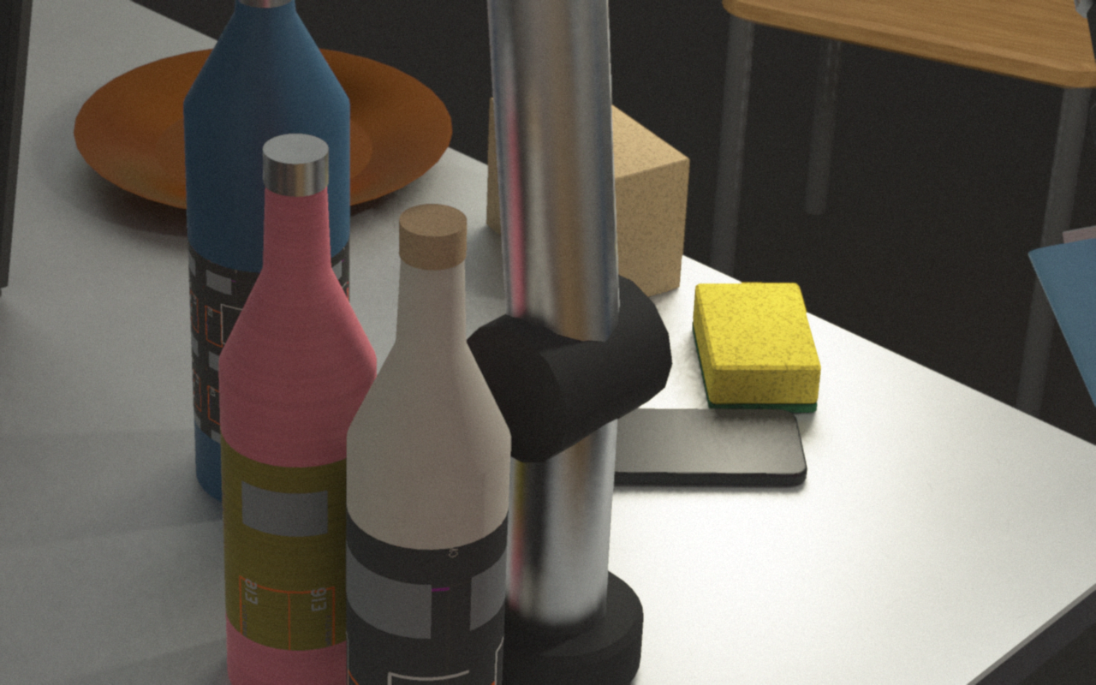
the phone at [709, 447] depth value (meters) = 1.58
the sponge at [755, 347] observed depth (meters) = 1.63
the bottle at [290, 437] camera depth (meters) = 1.28
more distant: the spot at pixel [324, 12] or the spot at pixel [710, 661] = spot at pixel [324, 12]
depth reading for the spot at pixel [602, 257] (meters) = 1.28
more distant: the spot at pixel [340, 372] or the spot at pixel [214, 492] = spot at pixel [214, 492]
the phone at [709, 447] → the bottle at [290, 437] length (meters) = 0.37
distance between the spot at pixel [602, 257] and the sponge at [755, 347] (meters) = 0.37
